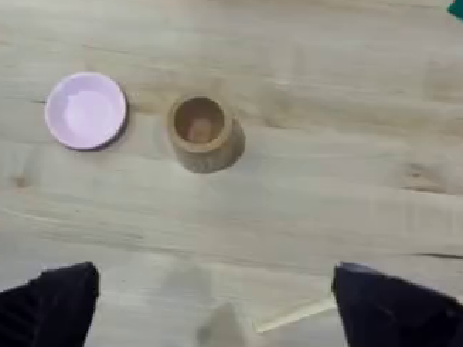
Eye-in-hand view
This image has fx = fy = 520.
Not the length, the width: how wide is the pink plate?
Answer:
0.08 m
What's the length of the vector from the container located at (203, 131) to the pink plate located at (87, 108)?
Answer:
0.12 m
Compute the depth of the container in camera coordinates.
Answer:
0.48 m
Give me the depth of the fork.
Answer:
0.46 m
